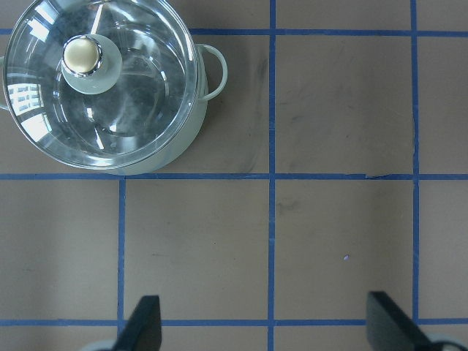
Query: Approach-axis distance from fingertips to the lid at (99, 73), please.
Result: 22.3 cm or so.
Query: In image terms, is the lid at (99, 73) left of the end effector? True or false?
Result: true
